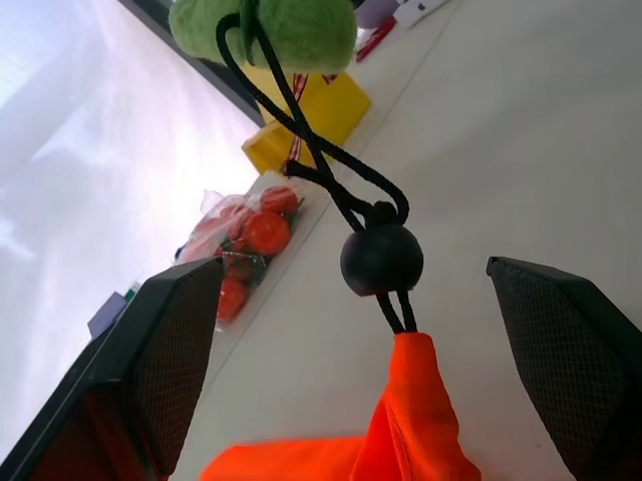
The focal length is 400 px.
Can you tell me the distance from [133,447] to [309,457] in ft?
0.373

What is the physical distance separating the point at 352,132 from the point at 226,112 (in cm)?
60.2

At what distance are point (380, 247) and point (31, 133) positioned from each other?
921mm

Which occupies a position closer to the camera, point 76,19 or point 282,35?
point 282,35

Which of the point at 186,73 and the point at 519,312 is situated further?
the point at 186,73

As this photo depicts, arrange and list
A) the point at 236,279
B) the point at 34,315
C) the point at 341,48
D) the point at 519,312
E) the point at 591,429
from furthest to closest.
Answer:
the point at 34,315, the point at 236,279, the point at 341,48, the point at 519,312, the point at 591,429

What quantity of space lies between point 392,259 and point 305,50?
0.215 ft

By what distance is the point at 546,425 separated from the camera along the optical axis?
0.077 meters

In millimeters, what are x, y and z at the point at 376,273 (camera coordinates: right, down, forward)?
(13, 7, 93)

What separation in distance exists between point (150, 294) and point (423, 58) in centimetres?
42.3

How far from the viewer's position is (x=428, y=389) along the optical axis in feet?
0.254

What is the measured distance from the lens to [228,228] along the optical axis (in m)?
0.402

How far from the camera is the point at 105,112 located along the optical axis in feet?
2.735

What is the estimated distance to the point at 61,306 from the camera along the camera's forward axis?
778mm

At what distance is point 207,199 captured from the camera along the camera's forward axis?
0.532 metres

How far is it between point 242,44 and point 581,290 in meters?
0.105

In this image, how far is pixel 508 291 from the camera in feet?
0.312

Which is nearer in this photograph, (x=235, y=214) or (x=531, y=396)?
(x=531, y=396)

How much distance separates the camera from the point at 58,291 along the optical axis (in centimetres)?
77.9

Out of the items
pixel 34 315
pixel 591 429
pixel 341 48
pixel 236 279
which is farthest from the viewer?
pixel 34 315

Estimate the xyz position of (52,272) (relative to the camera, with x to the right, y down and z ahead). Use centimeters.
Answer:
(-53.1, 6.0, 77.6)

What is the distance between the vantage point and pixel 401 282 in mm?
94

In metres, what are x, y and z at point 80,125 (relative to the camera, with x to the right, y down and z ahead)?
(-0.496, -0.241, 0.812)
